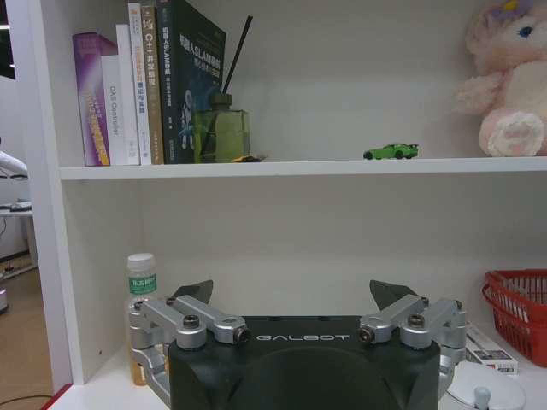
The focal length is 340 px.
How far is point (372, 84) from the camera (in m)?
0.656
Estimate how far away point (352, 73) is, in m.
0.656
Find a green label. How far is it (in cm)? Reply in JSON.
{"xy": [139, 285], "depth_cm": 51.6}
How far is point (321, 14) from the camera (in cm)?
64.3
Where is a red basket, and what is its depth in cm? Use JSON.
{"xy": [515, 294], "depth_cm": 56.5}
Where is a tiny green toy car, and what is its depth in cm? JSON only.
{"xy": [399, 151], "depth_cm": 49.2}
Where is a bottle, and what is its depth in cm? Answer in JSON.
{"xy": [220, 132], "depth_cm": 56.8}
